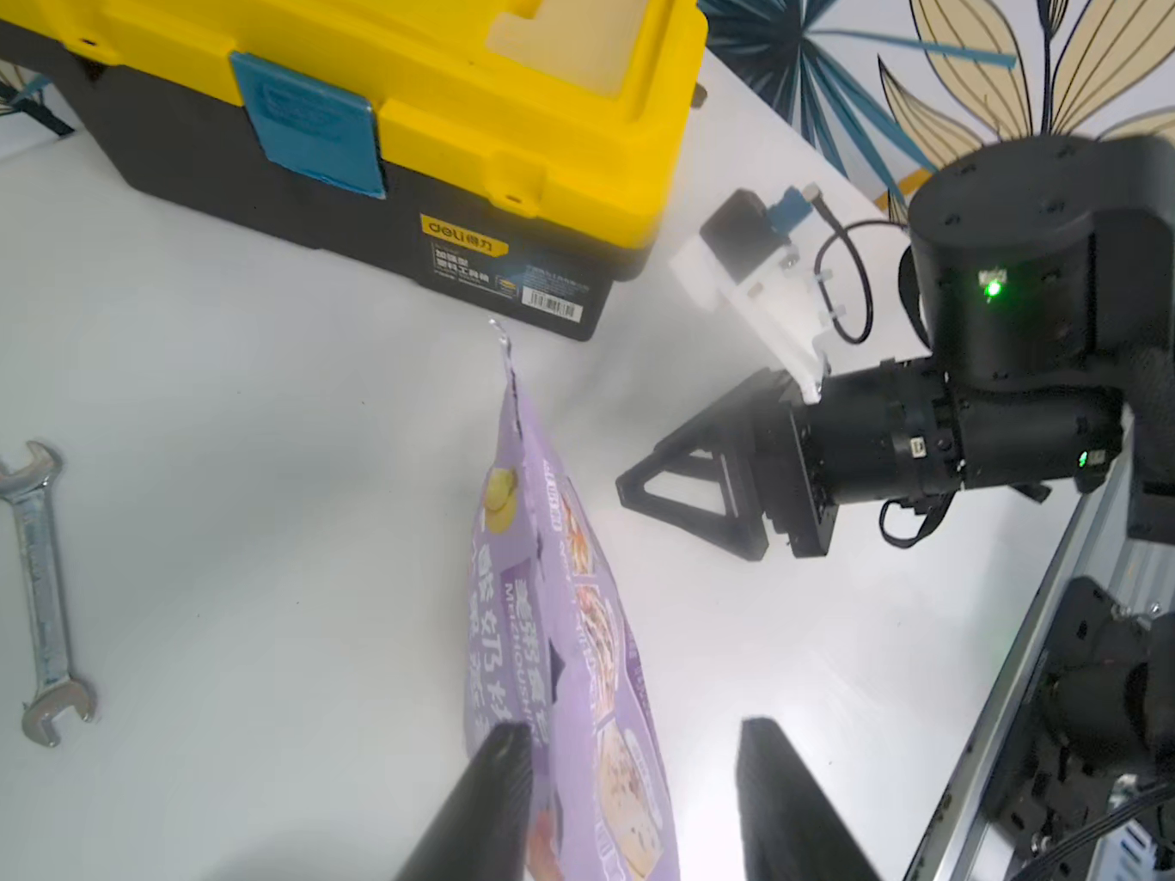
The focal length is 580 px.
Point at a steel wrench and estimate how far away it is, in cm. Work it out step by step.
Position in the image: (22, 487)
Opposite edges: (22, 467), (58, 712)
Span in pixels = √((58 − 22)² + (712 − 467)²) = 248 px
Actual span ≈ 12.4 cm
Depth = focal length × actual span / span in pixels = 580 × 12.4 / 248 = 29.0 cm
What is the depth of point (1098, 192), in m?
0.166
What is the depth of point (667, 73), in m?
0.299
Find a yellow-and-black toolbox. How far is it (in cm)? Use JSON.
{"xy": [406, 82], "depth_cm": 26.9}
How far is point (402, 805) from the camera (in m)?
0.303
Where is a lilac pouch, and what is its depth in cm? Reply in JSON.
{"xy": [555, 673], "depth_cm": 16.7}
